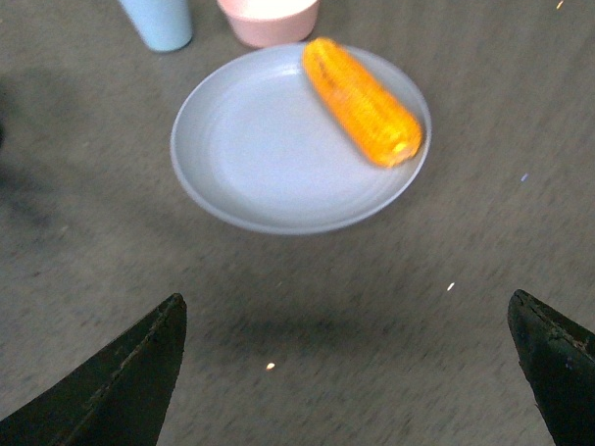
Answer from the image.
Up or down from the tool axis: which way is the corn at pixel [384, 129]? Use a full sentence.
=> To aim directly at the corn at pixel [384, 129], the end effector must shift, in its own frame, down.
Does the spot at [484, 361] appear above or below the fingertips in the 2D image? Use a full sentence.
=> In the 2D image, the spot at [484, 361] is below the fingertips.
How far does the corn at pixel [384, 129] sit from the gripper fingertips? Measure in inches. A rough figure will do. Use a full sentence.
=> From the end effector fingertips to the corn at pixel [384, 129] it is 9 inches.
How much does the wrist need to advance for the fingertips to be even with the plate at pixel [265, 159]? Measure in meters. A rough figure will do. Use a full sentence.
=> Projected onto the approach axis, the distance from the fingertips to the plate at pixel [265, 159] comes to 0.25 meters.
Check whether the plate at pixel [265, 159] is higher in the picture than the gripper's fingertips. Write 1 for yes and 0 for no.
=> 1.
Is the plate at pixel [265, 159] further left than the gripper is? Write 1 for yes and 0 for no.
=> 1
